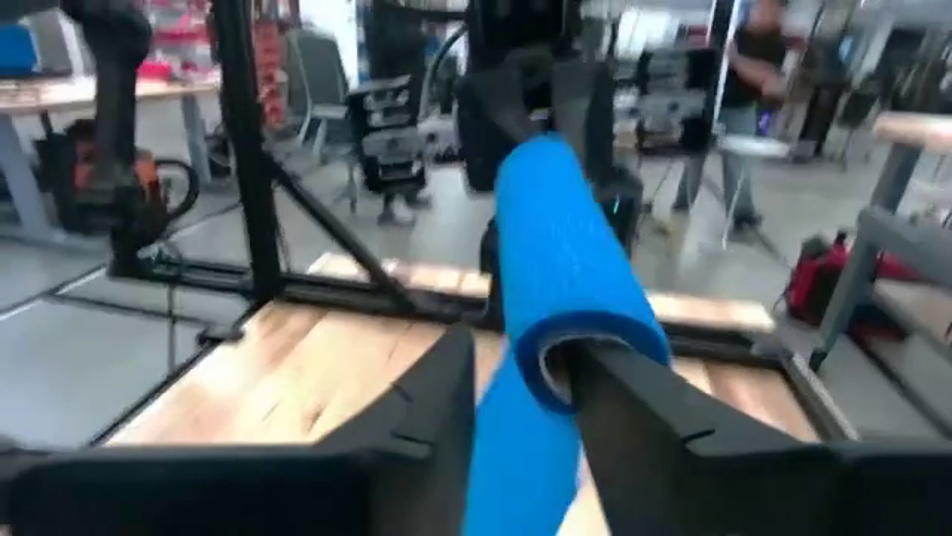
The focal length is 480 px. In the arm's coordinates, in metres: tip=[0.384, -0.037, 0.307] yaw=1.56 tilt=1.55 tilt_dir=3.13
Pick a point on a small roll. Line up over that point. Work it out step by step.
Small roll: at (573, 292)
Going straight down, the gripper lands at: (520, 345)
Gap right in the picture ≈ 0.007 m
Gap up in the picture ≈ -0.009 m, after correcting for the viewing angle (in raw pixels, the point is above the landing spot)
Picture right, in the arm's axes = (cos(yaw), sin(yaw)) = (cos(1.56), sin(1.56)) = (0.011, 1.000)
Picture up, in the arm's axes = (-sin(yaw), cos(yaw)) = (-1.000, 0.011)
Move = gap right × picture right + gap up × picture up = 0.007 × (0.011, 1.000) + (-0.009) × (-1.000, 0.011) = (0.009, 0.007) m
New position = tip + move = (0.384, -0.037) + (0.009, 0.007) = (0.393, -0.030) m
Length of the move = √(0.009² + 0.007²) = 0.011 m
Already lined up (within 0.02 m)? 0.011 < 0.02, so yes
